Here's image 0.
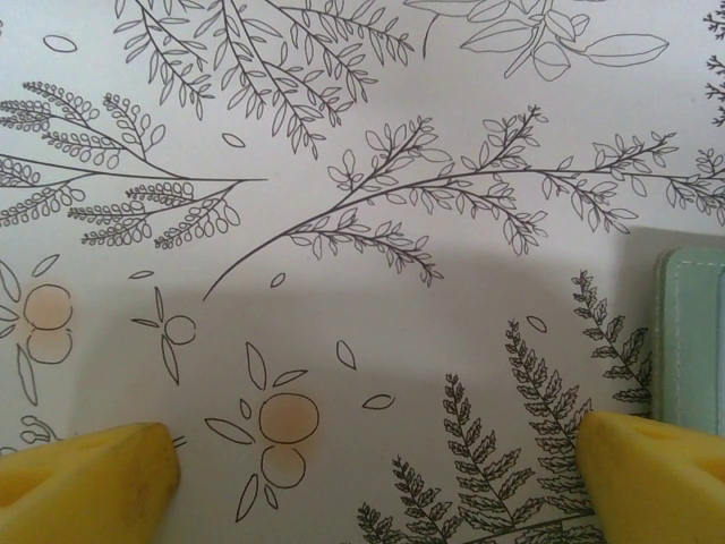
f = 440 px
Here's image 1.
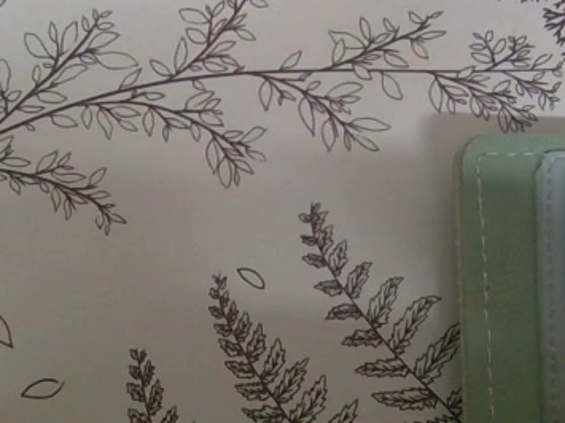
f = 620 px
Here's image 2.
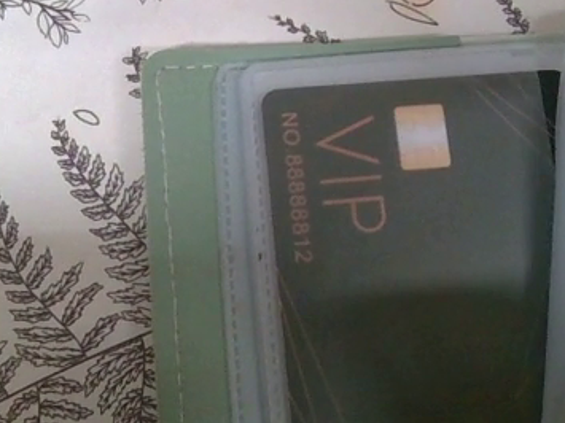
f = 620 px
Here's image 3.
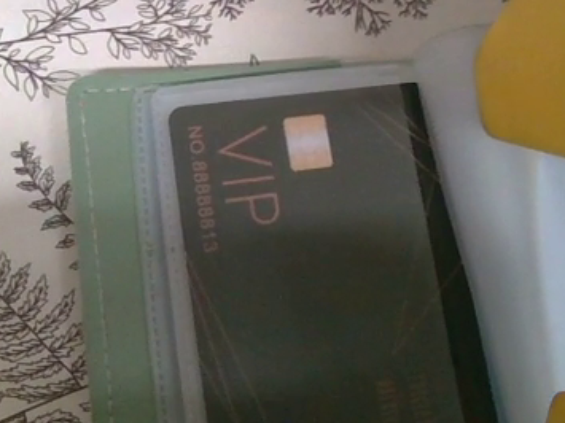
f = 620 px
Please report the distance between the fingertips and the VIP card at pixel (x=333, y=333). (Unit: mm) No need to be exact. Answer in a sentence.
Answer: From the end effector fingertips to the VIP card at pixel (x=333, y=333) it is 26 mm.
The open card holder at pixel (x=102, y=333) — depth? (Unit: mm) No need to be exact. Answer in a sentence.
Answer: As far as I can tell, the open card holder at pixel (x=102, y=333) is 116 mm from the camera.
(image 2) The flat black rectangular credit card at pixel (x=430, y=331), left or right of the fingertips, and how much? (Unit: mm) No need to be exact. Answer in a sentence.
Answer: The horizontal offset in the image from the tool tip to the flat black rectangular credit card at pixel (x=430, y=331) is 23 mm right.
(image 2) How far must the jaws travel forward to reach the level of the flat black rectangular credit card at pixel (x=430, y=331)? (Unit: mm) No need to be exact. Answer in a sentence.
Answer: Along the gripper's pointing direction, the flat black rectangular credit card at pixel (x=430, y=331) lies ahead of the fingertips by 8 mm.
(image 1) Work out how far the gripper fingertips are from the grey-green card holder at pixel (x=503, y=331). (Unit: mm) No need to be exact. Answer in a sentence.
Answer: From the fingertips, the distance to the grey-green card holder at pixel (x=503, y=331) comes to 36 mm.
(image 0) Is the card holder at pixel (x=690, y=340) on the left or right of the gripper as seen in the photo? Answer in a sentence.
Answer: The side of the gripper that the card holder at pixel (x=690, y=340) is on is the right.
